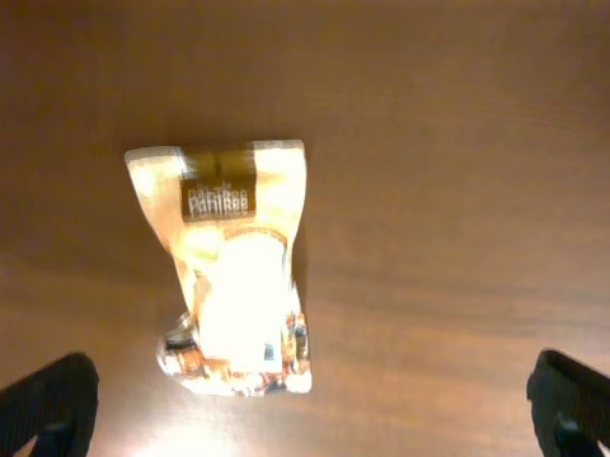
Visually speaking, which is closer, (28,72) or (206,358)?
(206,358)

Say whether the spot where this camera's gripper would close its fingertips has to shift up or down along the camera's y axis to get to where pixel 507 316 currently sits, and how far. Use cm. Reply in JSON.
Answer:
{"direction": "down", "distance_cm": 4.2}

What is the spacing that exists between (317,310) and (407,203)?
0.421ft

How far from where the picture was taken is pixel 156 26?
0.398 m

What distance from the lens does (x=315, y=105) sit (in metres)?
0.368

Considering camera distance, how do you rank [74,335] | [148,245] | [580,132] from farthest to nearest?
1. [74,335]
2. [148,245]
3. [580,132]

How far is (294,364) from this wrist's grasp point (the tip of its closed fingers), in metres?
0.305

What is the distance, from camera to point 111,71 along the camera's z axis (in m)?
0.414

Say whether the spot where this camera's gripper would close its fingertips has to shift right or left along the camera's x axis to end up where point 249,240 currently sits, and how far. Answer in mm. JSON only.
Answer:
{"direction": "left", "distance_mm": 54}

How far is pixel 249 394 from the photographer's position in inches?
16.15

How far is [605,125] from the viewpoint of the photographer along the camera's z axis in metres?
0.312

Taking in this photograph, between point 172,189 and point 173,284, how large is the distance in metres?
0.099

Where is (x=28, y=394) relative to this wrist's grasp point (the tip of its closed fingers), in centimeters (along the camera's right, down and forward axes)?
(-5.4, -0.4, -1.9)

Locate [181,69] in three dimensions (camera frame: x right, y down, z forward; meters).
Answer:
(-0.116, -0.151, 0.396)

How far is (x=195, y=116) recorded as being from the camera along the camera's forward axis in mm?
397

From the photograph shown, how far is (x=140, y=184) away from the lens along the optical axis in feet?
1.277

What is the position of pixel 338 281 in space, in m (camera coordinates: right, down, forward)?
(0.031, 0.048, 0.377)

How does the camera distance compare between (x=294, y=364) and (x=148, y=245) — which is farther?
(x=148, y=245)

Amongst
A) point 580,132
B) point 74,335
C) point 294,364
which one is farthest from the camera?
point 74,335

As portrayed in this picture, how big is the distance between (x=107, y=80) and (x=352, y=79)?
24.4 centimetres

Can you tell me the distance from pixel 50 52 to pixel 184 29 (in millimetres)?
150

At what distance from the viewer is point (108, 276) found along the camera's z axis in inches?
17.21

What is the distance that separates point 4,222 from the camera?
463 millimetres

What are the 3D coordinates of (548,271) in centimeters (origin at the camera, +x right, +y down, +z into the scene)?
(20.4, 3.6, 33.2)

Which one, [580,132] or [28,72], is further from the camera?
[28,72]

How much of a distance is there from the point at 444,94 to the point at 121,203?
1.066ft

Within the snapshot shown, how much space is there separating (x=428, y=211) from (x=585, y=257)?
13.2 cm
